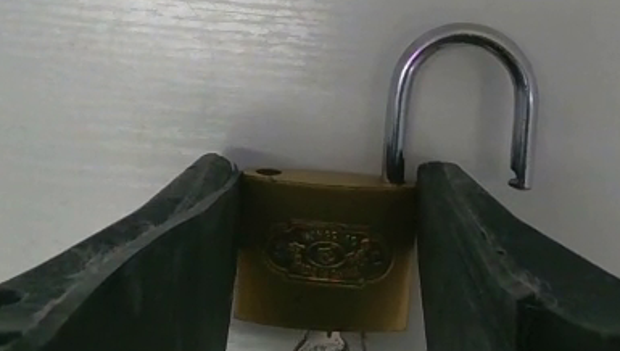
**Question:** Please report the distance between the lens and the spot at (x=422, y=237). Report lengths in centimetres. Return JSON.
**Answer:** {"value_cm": 10.1}

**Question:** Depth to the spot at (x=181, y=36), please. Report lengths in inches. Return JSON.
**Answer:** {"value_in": 5.9}

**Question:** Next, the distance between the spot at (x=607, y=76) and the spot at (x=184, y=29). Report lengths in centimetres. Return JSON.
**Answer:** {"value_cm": 9.2}

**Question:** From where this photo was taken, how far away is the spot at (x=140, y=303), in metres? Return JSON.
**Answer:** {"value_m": 0.074}

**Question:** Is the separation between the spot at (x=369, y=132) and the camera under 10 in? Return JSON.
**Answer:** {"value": true}

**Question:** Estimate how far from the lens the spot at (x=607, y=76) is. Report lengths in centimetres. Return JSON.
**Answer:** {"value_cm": 14.4}

